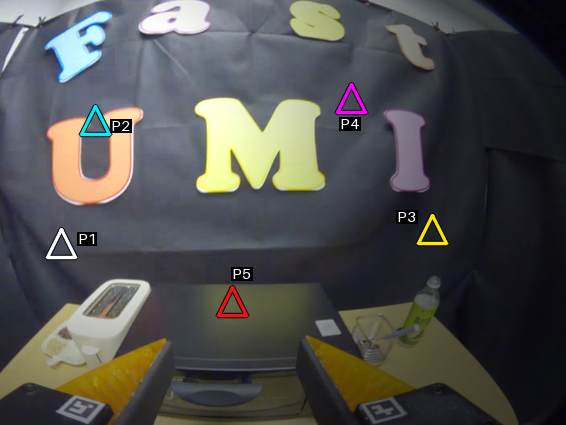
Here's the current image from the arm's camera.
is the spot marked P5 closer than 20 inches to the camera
Yes.
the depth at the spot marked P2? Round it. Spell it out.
Twenty-three inches.
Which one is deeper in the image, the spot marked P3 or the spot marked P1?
The spot marked P3.
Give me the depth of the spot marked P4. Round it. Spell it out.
Twenty-nine inches.
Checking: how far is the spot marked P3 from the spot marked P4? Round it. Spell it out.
Twenty-two inches.
